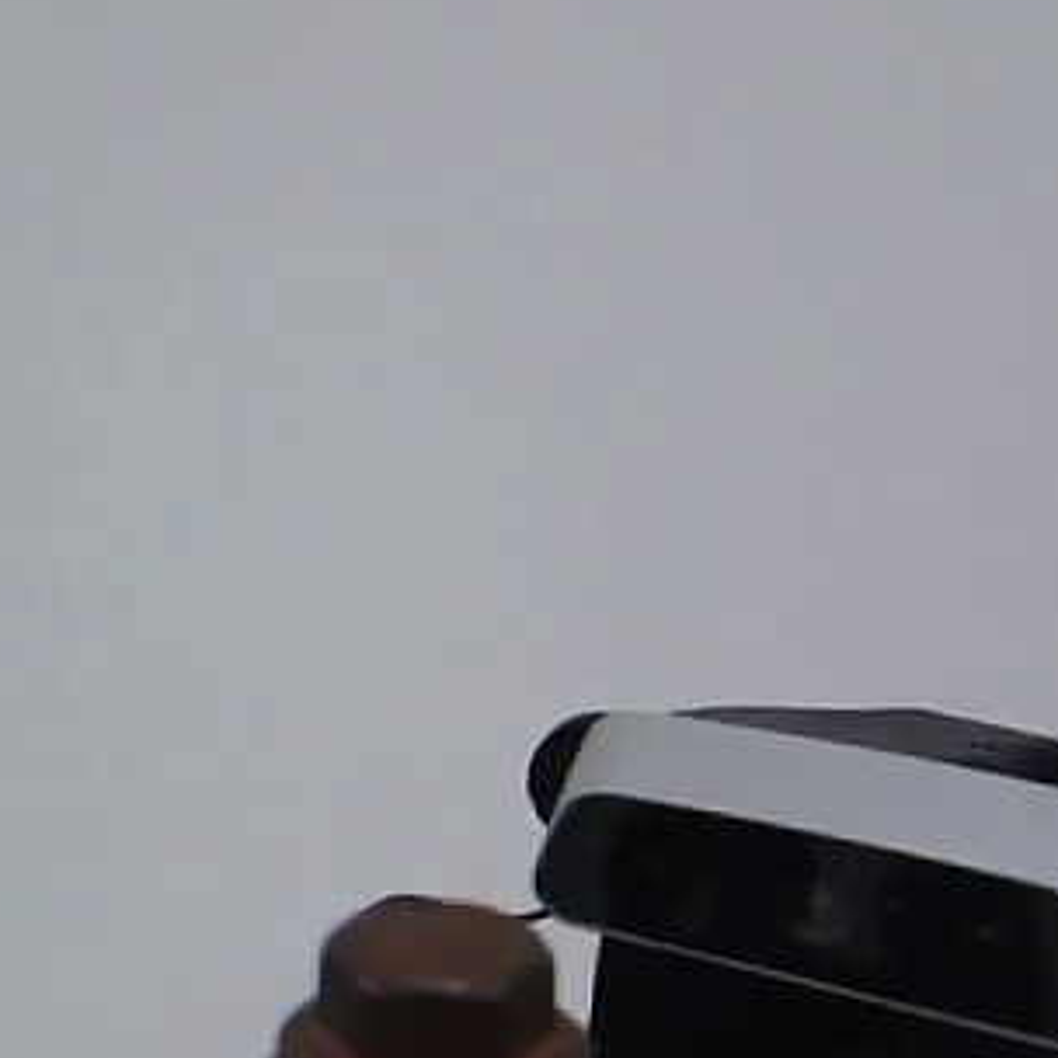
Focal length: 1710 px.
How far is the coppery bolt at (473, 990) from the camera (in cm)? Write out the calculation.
Actual span: about 1.5 cm
Edges: (320, 979), (556, 996)
Span in the image = sqrt((556 - 320)^2 + (996 - 979)^2) = 237 px
Distance from the camera = focal length * actual span / span in the image = 1710 * 1.5 / 237 = 10.8 cm
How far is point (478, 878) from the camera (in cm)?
74.0
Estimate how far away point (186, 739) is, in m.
0.74
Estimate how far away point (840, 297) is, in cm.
65.8
